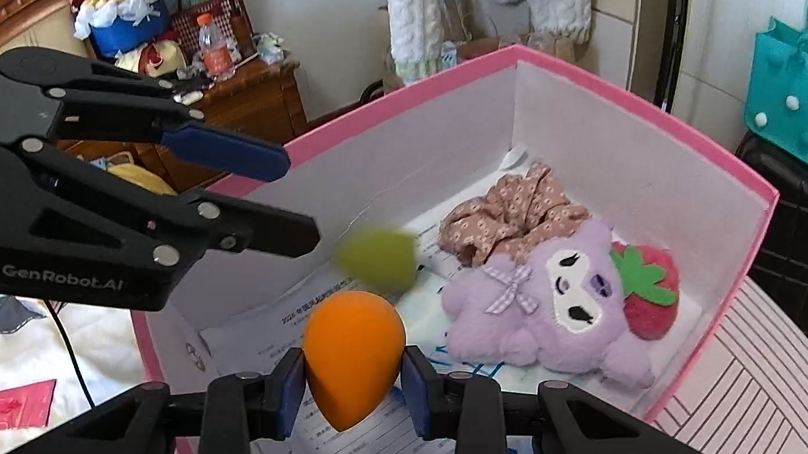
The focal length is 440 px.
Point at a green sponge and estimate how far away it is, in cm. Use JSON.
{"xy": [378, 258], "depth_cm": 25.5}
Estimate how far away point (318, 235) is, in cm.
16.9
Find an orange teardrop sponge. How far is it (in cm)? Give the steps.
Pixel: (356, 336)
Opposite edges: (347, 292), (364, 417)
Apparent size = sqrt((364 - 347)^2 + (417 - 292)^2) = 126 px
Real size: about 4.2 cm
Distance = focal length * real size / apparent size = 440 * 4.2 / 126 = 14.7 cm
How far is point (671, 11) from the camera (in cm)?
49.8
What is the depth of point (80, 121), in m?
0.14
